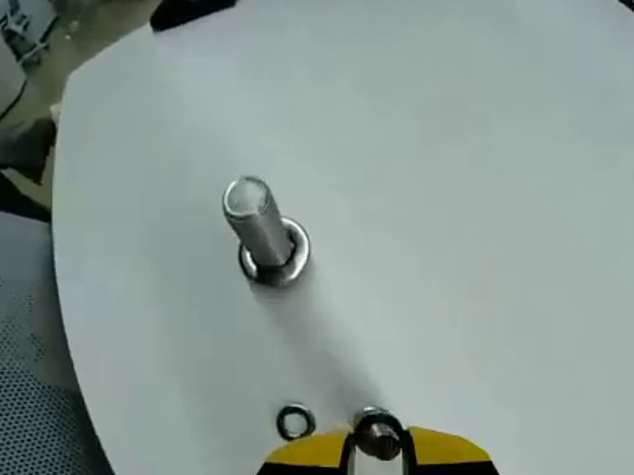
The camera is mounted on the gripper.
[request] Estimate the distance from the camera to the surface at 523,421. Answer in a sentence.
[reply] The surface at 523,421 appears at a camera distance of 131 mm.
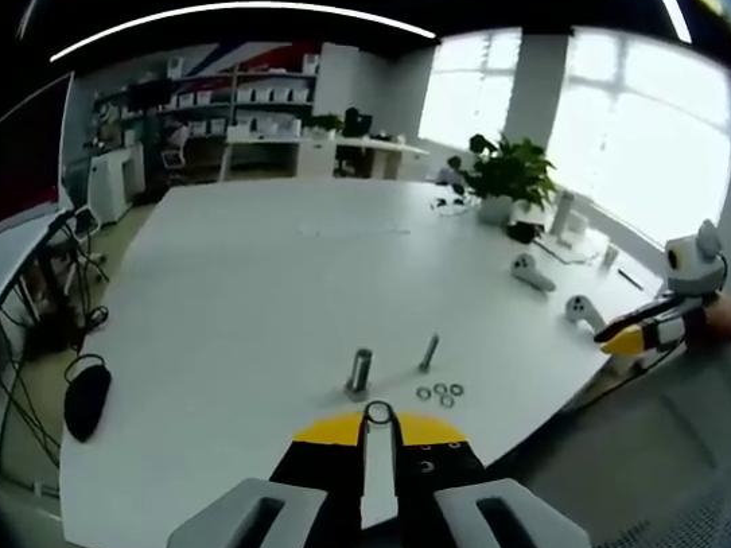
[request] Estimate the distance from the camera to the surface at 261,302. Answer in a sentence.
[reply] The surface at 261,302 appears at a camera distance of 439 mm.
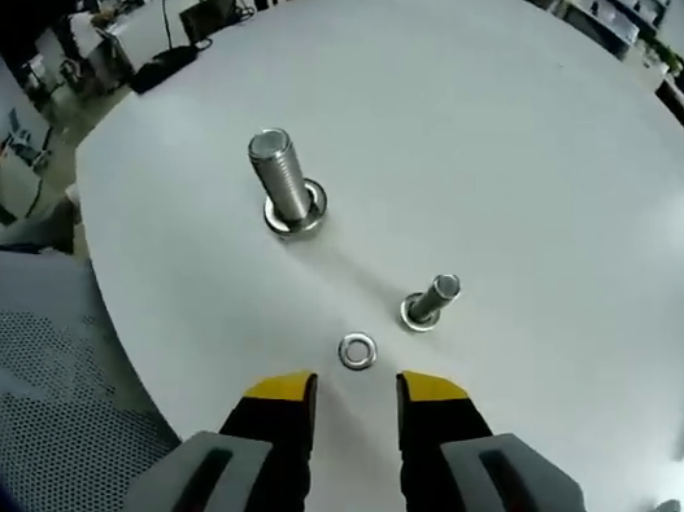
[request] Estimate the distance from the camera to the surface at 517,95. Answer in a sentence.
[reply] The surface at 517,95 appears at a camera distance of 209 mm.
